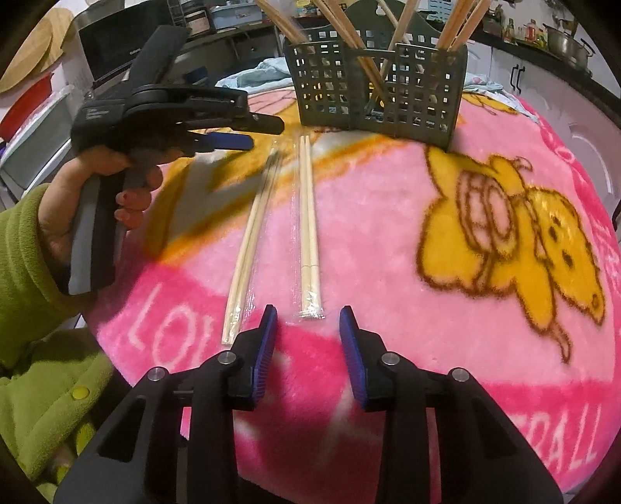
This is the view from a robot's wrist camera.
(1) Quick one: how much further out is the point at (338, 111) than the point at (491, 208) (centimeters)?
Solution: Roughly 7.6 cm farther from the camera.
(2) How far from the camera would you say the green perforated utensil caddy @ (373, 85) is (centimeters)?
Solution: 18.4 cm, roughly.
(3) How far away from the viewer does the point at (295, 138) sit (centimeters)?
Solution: 24.0 cm from the camera.
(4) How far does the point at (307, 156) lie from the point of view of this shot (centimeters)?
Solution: It's 21.0 cm away.
